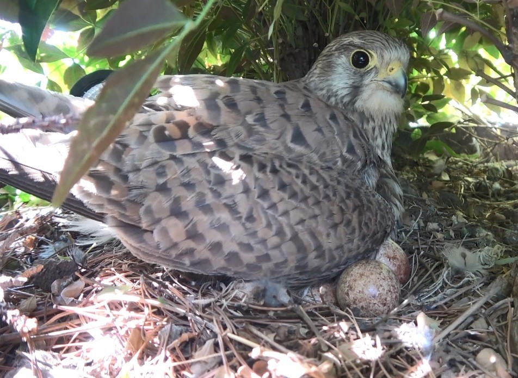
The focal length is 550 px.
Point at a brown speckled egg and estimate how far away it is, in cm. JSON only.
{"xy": [368, 289], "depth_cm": 31.4}
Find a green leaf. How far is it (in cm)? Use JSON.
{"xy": [108, 118], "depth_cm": 17.5}
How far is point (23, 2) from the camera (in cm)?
27.7
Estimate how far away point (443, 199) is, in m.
0.460
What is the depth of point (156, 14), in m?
0.185
